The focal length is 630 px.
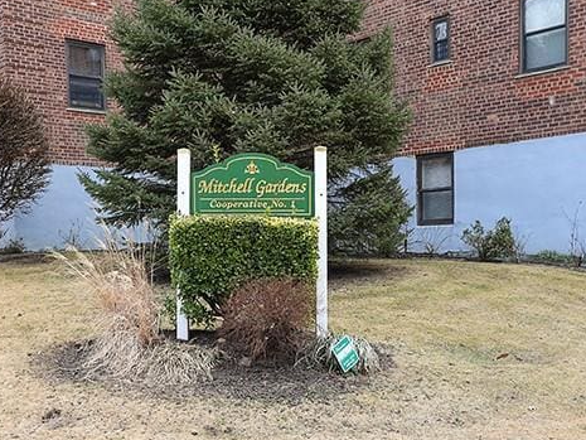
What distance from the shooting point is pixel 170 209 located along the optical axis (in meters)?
8.34

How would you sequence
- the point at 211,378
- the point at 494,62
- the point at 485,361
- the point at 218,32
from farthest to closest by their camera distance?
the point at 494,62, the point at 218,32, the point at 485,361, the point at 211,378

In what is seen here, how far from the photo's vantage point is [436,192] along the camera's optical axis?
14106mm

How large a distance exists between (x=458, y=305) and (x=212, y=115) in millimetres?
3986

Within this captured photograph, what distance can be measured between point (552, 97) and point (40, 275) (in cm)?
964

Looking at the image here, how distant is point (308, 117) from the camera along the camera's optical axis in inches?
329

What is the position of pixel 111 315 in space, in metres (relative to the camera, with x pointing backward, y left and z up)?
(-5.31, 1.54, -0.81)

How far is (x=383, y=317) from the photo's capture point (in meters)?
7.20

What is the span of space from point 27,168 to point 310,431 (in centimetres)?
895

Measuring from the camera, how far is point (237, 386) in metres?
4.86

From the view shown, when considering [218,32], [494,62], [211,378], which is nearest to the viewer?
[211,378]

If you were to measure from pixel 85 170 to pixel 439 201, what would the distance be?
7921mm

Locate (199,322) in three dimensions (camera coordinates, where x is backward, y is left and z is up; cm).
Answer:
(-543, 80, -88)

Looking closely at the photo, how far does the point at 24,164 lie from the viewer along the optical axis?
11.2 m

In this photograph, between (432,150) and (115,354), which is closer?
(115,354)

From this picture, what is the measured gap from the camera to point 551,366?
595cm

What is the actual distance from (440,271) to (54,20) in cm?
1003

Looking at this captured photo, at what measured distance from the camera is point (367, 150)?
9015 millimetres

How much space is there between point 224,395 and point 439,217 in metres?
10.1

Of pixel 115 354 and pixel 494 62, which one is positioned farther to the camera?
pixel 494 62

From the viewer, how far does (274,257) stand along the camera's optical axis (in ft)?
17.2

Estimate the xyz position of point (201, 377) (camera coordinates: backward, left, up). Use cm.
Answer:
(-495, 72, -124)
